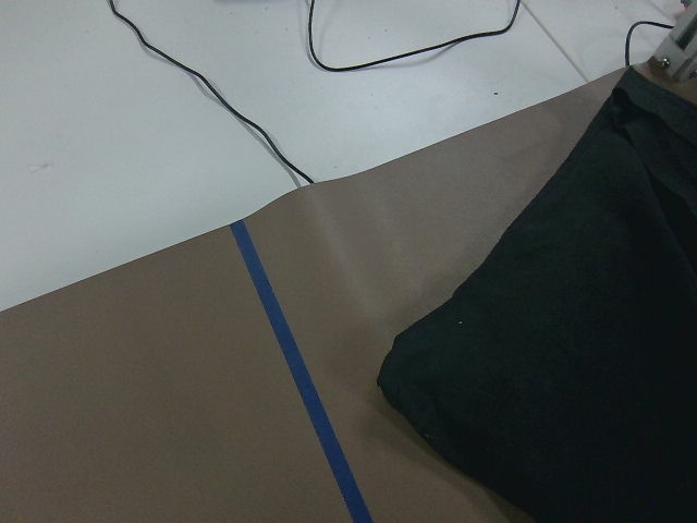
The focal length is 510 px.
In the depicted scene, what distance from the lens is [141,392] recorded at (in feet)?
1.04

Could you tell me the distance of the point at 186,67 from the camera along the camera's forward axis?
55.5 cm

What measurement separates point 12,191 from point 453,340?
44.5 centimetres

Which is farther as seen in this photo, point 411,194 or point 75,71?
point 75,71

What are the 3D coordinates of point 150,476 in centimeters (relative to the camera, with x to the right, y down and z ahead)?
(-11.6, 12.5, 29.7)

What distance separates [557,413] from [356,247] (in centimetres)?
16.6

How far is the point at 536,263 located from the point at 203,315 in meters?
0.23

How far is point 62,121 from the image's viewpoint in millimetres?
523

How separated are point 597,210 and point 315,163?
0.26 meters

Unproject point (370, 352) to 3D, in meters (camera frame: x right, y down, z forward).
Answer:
(0.014, 0.057, 0.327)

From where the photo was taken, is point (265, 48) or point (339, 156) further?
point (265, 48)

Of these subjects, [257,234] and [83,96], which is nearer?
[257,234]

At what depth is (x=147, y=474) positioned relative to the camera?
0.976ft

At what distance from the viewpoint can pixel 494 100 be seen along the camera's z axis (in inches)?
21.31

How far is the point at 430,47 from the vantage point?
57.1 cm

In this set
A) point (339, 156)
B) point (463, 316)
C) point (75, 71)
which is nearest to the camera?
point (463, 316)

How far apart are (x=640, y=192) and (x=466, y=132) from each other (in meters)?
0.13

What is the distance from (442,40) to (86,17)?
0.41m

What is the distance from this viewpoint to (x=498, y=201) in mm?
374

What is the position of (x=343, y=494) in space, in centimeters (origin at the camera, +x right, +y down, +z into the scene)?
(-0.3, 13.3, 29.4)

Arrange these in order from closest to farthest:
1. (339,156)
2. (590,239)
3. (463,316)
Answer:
(463,316)
(590,239)
(339,156)

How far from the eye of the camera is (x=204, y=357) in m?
0.33

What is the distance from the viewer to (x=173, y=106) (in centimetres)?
53.3
